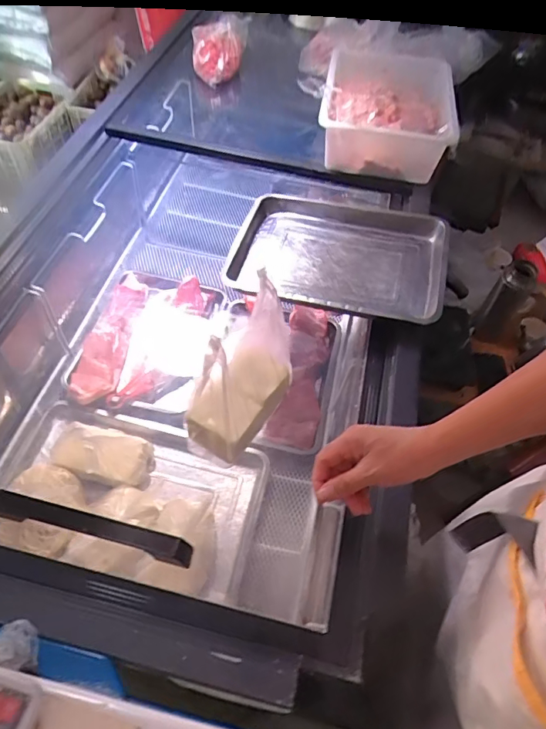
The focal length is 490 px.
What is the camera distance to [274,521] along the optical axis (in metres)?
1.002

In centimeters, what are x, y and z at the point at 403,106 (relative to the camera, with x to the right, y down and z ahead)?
(30.6, -60.4, 114.4)

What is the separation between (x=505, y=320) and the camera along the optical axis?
128.4 centimetres

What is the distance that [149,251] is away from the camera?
1350mm

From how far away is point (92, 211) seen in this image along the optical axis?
3.735ft

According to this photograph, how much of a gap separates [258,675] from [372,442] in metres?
0.287

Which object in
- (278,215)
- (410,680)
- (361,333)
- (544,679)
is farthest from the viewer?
(361,333)

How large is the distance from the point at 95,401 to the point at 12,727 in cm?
69.6

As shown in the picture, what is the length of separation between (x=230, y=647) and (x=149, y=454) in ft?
1.740

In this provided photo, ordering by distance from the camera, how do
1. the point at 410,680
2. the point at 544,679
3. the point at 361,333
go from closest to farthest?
the point at 544,679 < the point at 410,680 < the point at 361,333

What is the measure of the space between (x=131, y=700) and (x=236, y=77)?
5.280 ft

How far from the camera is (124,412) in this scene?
1058 mm

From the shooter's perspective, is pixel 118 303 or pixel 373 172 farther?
pixel 118 303

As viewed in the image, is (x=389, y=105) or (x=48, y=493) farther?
(x=389, y=105)

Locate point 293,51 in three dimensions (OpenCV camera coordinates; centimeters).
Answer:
(8.4, -128.7, 200.8)

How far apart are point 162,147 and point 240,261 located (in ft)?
1.594

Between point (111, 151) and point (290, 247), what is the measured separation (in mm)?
543

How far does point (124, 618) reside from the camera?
1.864ft

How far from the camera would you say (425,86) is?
1183mm

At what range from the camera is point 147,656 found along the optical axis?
1.778 feet

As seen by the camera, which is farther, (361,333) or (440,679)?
(361,333)

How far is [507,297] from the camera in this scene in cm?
129.0

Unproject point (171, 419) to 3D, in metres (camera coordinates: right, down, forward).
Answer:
(-0.223, 0.121, 1.073)
